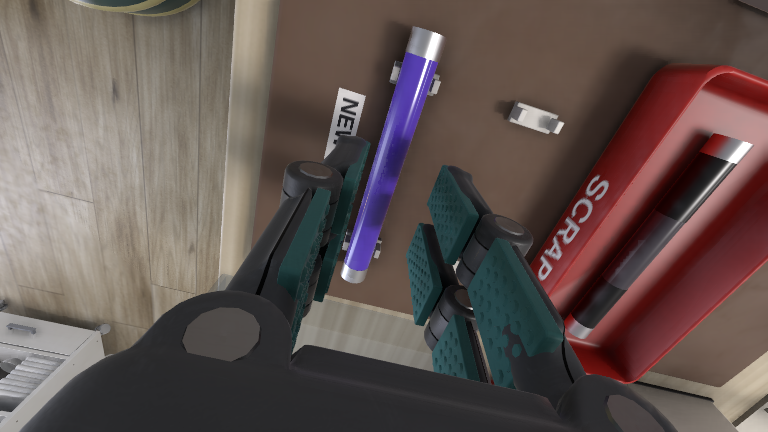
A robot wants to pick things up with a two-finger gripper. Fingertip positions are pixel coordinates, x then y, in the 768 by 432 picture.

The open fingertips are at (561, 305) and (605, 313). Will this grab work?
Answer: No

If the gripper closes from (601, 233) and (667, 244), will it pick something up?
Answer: Yes

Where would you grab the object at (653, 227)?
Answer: [[564, 266], [644, 289]]

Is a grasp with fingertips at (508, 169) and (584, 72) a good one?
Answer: Yes

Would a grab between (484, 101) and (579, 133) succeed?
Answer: Yes

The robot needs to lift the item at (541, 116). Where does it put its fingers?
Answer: [[488, 158], [582, 72]]

